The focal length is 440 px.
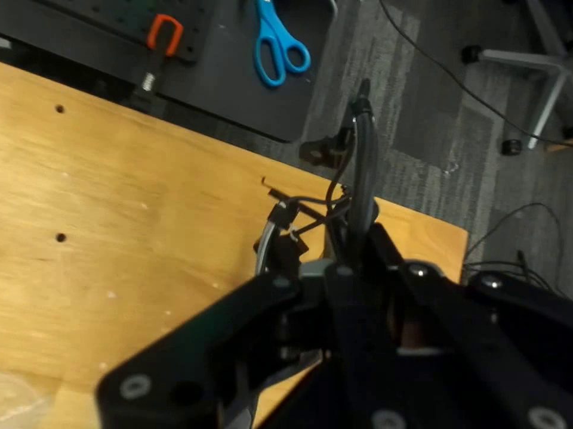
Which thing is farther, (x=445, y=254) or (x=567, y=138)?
(x=567, y=138)

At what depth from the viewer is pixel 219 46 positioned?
0.546 metres

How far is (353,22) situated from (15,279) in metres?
1.380

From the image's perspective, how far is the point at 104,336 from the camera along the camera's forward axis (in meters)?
0.454

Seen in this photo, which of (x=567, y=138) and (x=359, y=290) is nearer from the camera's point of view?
(x=359, y=290)

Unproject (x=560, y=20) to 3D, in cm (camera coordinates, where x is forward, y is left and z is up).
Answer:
(170.1, -105.4, 74.8)

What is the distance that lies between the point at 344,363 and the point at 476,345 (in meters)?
0.028

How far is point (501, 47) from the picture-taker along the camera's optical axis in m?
1.764

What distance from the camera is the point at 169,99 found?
0.521m

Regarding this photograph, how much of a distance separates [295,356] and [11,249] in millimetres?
411

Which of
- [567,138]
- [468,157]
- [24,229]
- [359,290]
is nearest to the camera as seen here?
[359,290]

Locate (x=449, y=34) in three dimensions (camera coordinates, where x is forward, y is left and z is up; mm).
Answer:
(1660, -612, 678)

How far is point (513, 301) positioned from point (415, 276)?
0.083ft

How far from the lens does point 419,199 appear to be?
1552 millimetres

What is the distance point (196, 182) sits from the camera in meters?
0.506

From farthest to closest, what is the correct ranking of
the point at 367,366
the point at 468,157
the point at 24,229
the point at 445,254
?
the point at 468,157 > the point at 445,254 > the point at 24,229 > the point at 367,366

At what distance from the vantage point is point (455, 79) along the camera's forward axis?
165.8cm

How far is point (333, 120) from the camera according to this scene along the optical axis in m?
1.435

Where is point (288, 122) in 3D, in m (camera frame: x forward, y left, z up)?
(0.582, -0.003, 0.123)

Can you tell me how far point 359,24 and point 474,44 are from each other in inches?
20.57

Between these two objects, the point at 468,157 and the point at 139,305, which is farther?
the point at 468,157

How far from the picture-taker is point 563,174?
6.119ft

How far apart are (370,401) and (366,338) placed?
0.80 inches
